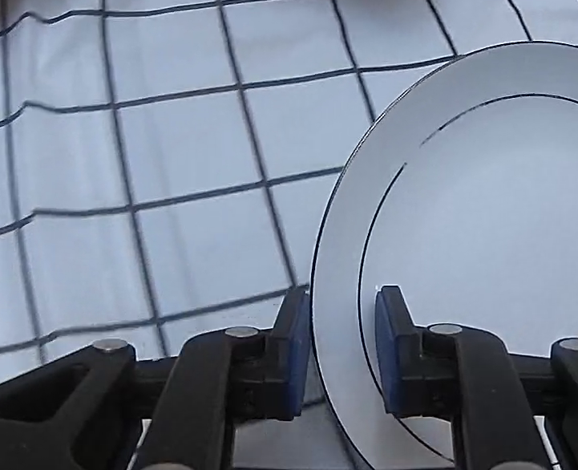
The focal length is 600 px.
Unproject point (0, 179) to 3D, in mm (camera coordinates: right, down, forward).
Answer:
(-99, -16, 187)

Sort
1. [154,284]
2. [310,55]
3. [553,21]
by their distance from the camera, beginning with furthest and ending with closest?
[553,21] > [310,55] > [154,284]

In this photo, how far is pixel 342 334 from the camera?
15.8cm

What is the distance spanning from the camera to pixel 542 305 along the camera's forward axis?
0.174 metres

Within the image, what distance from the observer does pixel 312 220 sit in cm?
20.8

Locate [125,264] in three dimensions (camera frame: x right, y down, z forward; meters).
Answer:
(-0.053, 0.010, 0.190)

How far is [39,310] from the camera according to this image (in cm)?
17.7

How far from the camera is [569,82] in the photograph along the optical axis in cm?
17.3

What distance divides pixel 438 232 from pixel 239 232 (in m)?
0.068

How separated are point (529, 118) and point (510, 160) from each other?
1.5 centimetres

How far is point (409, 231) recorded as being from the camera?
16.6 centimetres

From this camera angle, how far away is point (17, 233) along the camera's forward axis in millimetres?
184

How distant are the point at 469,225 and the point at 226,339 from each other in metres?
0.096

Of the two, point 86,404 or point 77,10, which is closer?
point 86,404

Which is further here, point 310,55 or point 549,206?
point 310,55

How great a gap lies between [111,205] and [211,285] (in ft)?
0.139

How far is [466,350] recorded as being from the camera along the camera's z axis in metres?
0.097

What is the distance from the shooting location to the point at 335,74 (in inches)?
8.88

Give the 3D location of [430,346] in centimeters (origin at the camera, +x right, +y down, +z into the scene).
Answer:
(2.6, 2.1, 10.8)

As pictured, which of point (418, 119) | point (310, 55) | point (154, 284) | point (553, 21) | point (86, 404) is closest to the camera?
point (86, 404)

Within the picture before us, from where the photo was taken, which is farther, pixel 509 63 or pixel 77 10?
pixel 77 10

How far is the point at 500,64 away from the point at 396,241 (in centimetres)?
6.3

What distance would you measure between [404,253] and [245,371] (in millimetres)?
77
